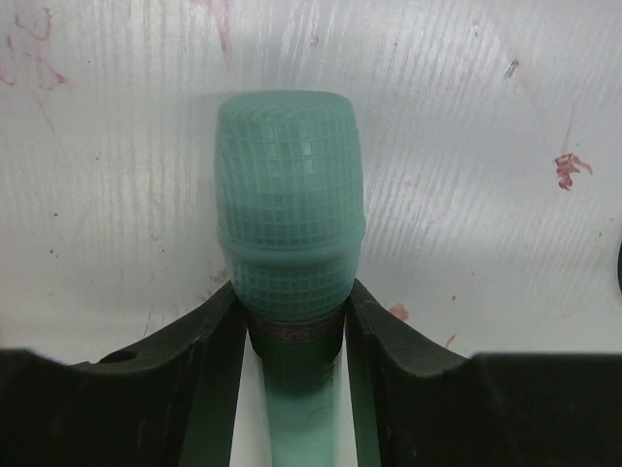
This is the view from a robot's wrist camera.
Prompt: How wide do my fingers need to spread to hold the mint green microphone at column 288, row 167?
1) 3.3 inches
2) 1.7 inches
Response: 2)

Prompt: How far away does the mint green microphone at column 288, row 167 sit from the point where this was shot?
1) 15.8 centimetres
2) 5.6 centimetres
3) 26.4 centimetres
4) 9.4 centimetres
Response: 4)

